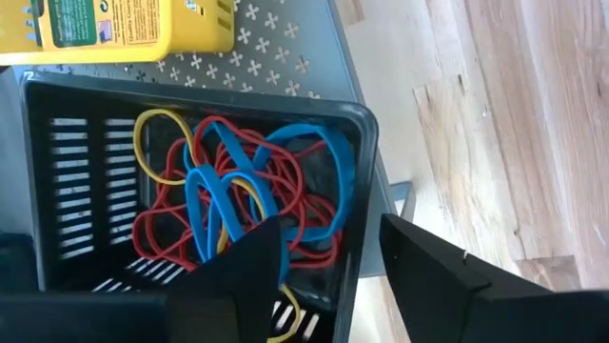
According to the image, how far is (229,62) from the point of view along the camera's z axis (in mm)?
154

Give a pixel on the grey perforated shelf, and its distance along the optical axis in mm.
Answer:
(284, 52), 142 mm

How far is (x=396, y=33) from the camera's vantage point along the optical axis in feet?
0.86

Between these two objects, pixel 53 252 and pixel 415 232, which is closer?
pixel 415 232

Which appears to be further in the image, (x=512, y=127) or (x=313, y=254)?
(x=512, y=127)

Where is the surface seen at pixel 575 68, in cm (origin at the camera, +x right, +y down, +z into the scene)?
(19.5, -7.7, 22.1)

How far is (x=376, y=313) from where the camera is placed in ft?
1.04

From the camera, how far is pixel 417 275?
0.08 m

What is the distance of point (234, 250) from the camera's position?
76mm

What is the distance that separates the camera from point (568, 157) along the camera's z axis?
232 mm

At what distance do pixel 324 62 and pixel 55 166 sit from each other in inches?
5.47

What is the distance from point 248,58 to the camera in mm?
150

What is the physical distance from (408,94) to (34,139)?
25.4 cm

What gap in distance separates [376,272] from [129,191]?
0.484ft

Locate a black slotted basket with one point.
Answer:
(361,181)

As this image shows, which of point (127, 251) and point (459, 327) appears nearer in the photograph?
point (459, 327)

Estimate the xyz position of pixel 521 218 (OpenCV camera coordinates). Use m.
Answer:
(0.178, 0.036, 0.251)

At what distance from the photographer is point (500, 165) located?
0.25 metres

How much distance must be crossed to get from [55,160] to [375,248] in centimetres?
15.9
